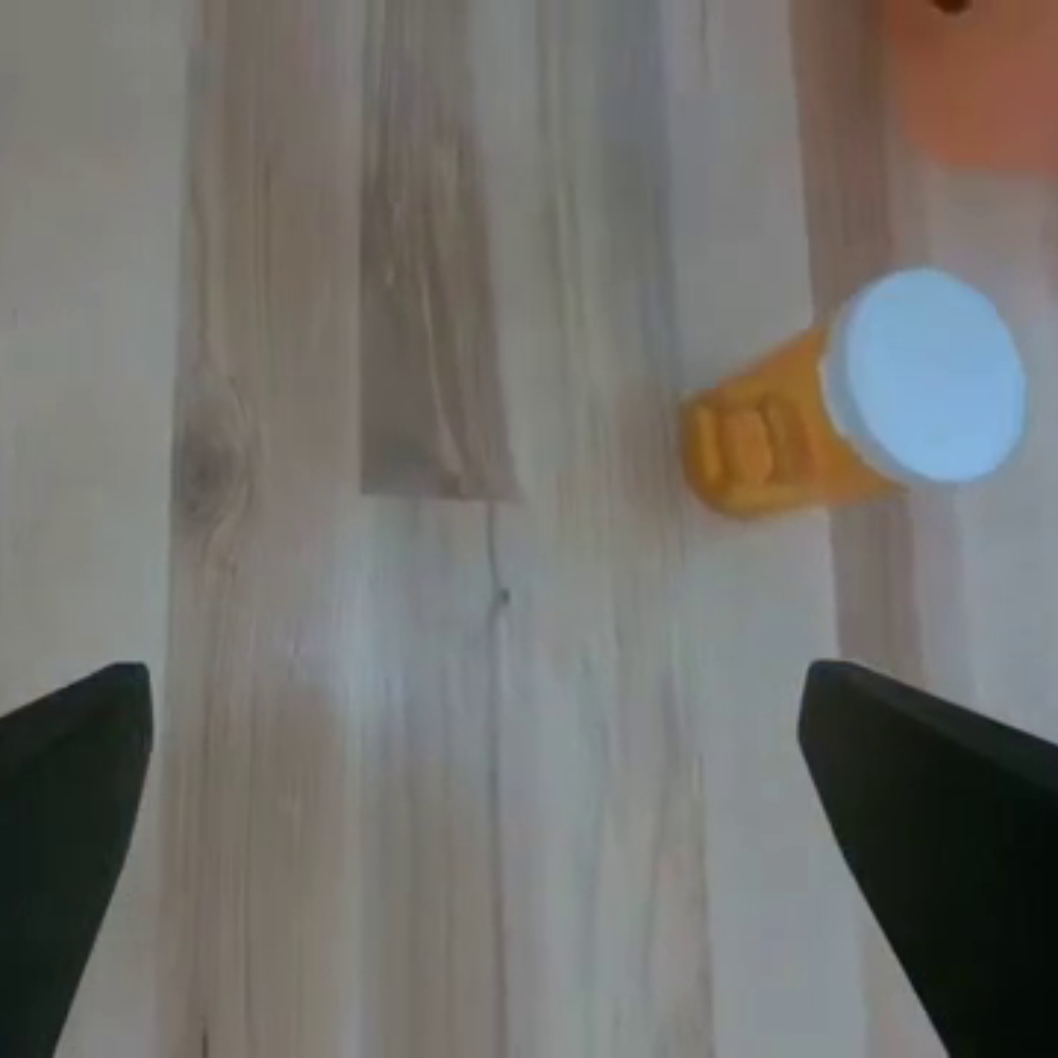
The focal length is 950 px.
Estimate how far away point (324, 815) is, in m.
0.212
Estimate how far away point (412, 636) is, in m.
0.224
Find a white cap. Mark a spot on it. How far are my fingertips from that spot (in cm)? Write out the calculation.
Where the fingertips would meet: at (481, 694), depth ≈ 10.9 cm
White cap: at (924, 371), depth ≈ 19.1 cm
Ahead = object depth − fingertip depth = 19.1 − 10.9 = 8.2 cm
Right of the fingertips ≈ 9.8 cm
Down from the fingertips ≈ -5.1 cm
Distance = √(ahead² + right² + down²) = √(8.2² + 9.8² + (-5.1)²) = 13.8 cm
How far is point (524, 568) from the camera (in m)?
0.234
